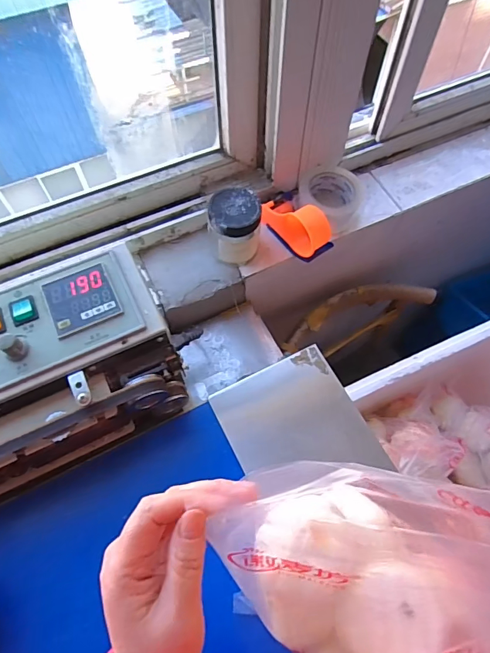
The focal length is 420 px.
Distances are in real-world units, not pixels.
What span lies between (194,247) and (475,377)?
636mm

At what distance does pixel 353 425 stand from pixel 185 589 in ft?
1.102

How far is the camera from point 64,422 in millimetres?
422

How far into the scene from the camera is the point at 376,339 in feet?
3.953

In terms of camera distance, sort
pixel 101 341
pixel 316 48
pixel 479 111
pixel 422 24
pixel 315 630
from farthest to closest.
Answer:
pixel 479 111 → pixel 422 24 → pixel 316 48 → pixel 101 341 → pixel 315 630

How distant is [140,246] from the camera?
0.723 meters

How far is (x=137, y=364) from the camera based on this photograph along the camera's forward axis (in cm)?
46.8

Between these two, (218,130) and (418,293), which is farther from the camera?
(418,293)

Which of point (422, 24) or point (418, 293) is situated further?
point (418, 293)

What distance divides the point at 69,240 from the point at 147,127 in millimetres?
224

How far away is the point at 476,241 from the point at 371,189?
2.221 feet

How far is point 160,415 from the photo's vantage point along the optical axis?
50.9cm

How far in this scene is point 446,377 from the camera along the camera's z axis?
0.896 m

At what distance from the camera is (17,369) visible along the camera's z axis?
41.8 cm

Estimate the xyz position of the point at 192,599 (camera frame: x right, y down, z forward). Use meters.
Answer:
(-0.029, 0.152, 0.232)

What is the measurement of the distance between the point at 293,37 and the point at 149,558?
599mm

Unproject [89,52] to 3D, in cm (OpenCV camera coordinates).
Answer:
(-19.4, -34.1, 52.2)

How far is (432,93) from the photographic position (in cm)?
79.6

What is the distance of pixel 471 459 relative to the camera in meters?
0.819

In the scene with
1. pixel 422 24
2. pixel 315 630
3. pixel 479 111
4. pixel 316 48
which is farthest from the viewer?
pixel 479 111

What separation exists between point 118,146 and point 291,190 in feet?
0.972

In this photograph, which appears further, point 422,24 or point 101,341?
point 422,24

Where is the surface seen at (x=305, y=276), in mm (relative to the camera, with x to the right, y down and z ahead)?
(156, -127, 1077)
